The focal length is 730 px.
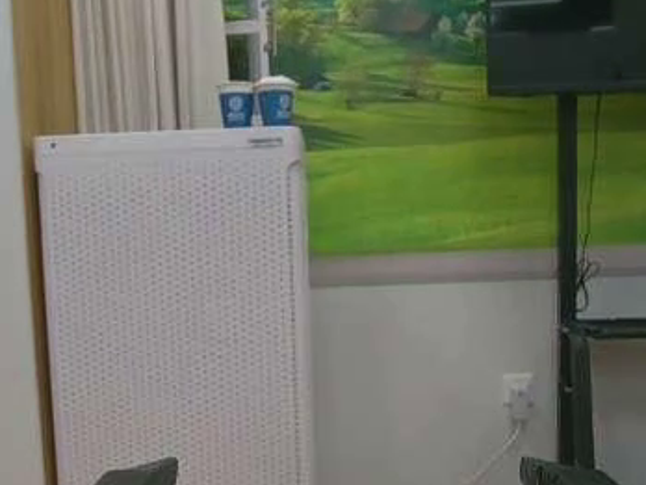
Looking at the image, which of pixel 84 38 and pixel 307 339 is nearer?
pixel 307 339

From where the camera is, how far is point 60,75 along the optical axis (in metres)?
1.754

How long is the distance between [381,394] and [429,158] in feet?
2.120

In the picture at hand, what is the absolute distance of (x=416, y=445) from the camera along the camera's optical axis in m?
1.981

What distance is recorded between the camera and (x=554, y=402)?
1.966 meters

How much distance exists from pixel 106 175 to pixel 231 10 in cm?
68.6

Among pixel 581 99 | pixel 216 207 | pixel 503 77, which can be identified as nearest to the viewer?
pixel 216 207

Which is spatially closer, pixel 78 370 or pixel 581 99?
pixel 78 370

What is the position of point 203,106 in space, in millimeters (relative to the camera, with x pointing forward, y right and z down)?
(1849, -298, -332)

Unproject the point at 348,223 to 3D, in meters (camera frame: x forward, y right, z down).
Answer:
(1.971, 0.066, -0.045)

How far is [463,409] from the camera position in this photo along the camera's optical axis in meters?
1.975

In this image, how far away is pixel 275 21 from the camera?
1966 millimetres

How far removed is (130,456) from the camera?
1.527 meters

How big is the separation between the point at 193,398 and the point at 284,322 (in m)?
0.252

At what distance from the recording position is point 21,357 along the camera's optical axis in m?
1.508

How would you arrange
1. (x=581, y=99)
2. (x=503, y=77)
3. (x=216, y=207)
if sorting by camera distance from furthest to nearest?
(x=581, y=99) > (x=503, y=77) > (x=216, y=207)

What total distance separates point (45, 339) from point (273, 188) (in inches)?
22.93

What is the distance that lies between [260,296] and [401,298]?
577 millimetres

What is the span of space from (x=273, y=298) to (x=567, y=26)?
2.984 feet

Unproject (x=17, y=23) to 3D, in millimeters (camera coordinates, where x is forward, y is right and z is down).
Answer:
(1529, -627, -447)

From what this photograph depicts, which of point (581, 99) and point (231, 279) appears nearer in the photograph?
point (231, 279)

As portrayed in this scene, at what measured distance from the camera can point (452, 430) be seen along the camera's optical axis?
197.7 cm

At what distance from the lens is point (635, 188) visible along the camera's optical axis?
1946 mm
